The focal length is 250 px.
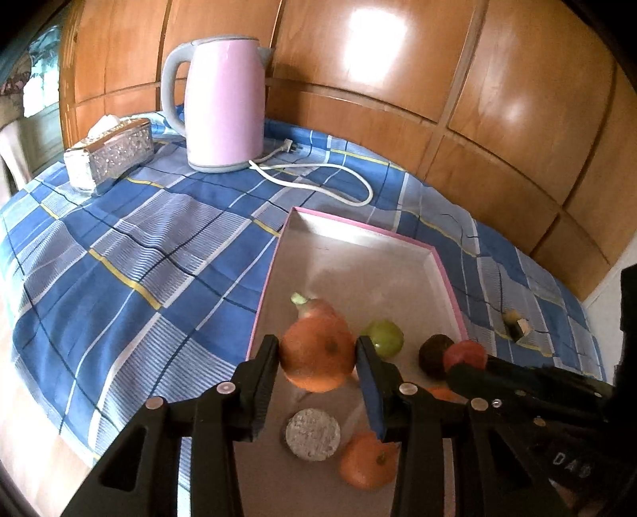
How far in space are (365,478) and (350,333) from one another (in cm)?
9.0

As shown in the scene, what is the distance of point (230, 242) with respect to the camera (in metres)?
0.254

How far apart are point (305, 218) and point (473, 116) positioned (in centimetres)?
41.8

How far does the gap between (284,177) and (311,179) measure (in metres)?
0.048

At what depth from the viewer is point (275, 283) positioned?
20.6 centimetres

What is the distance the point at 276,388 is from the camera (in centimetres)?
16.0

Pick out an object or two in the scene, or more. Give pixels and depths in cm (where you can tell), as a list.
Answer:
- pink-rimmed tray (358, 230): 28.0 cm
- pink kettle (225, 103): 28.5 cm
- silver tissue box (112, 151)
- white cord (313, 187)

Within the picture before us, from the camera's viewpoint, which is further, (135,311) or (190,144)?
(190,144)

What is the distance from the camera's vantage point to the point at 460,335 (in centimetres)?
20.4

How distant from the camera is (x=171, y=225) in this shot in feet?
0.823

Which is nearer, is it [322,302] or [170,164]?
[322,302]

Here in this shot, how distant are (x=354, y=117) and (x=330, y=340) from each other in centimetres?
48.4

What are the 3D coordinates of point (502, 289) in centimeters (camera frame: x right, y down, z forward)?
(29.6, 2.0, 30.6)

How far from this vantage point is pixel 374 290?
24.8 centimetres

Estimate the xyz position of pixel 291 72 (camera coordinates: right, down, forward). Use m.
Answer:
(-0.052, -0.436, 0.381)

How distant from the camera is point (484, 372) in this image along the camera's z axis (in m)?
0.104

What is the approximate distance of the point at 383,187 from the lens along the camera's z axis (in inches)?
17.30

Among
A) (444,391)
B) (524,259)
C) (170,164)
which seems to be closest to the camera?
(444,391)
